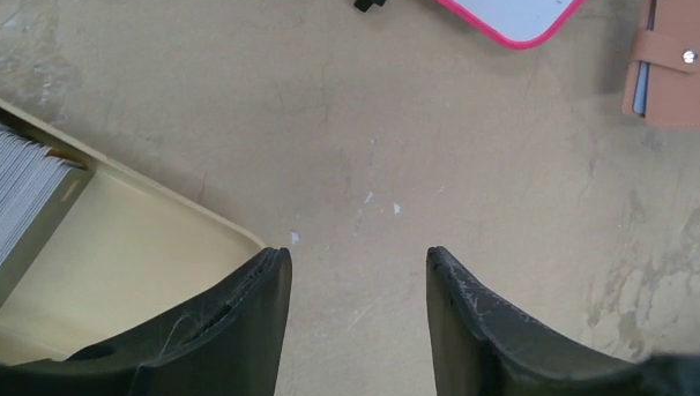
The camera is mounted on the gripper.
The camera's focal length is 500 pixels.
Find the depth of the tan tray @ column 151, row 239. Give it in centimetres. Its depth is about 27.1 centimetres.
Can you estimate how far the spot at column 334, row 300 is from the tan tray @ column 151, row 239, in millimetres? 113 millimetres or so.
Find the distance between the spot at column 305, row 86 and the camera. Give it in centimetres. I'd say 29.8 centimetres.
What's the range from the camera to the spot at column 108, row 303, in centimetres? Somewhere near 26.5 centimetres.
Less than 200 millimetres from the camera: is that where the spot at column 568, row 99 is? No.
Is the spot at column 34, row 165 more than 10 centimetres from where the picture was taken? Yes.
